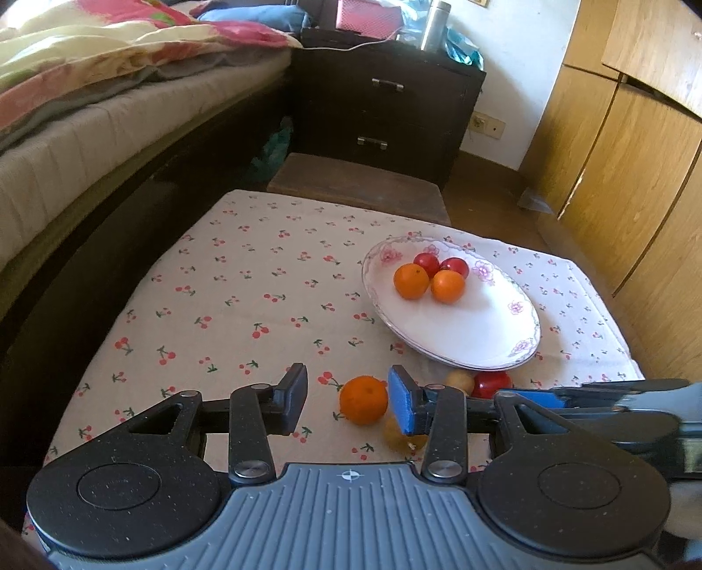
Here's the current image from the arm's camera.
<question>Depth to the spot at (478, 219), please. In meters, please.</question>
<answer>1.099 m</answer>
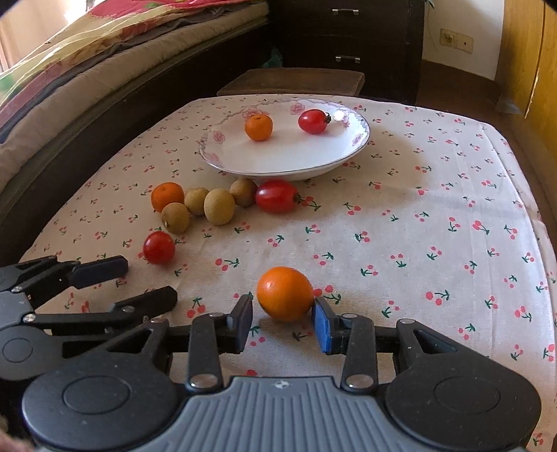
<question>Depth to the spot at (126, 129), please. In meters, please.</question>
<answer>0.404 m</answer>
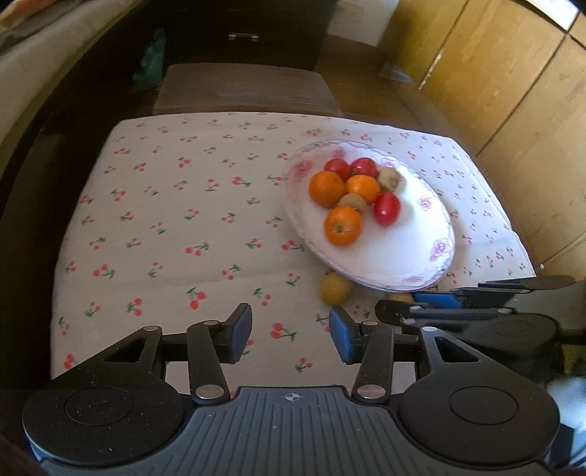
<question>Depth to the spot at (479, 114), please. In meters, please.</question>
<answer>0.686 m</answer>
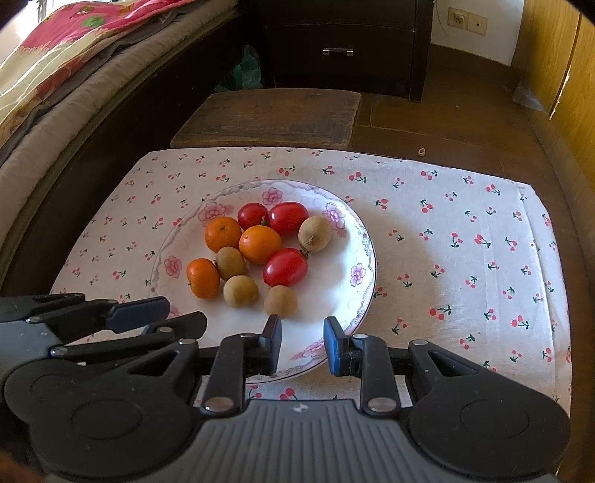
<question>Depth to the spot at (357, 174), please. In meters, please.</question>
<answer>0.289 m</answer>
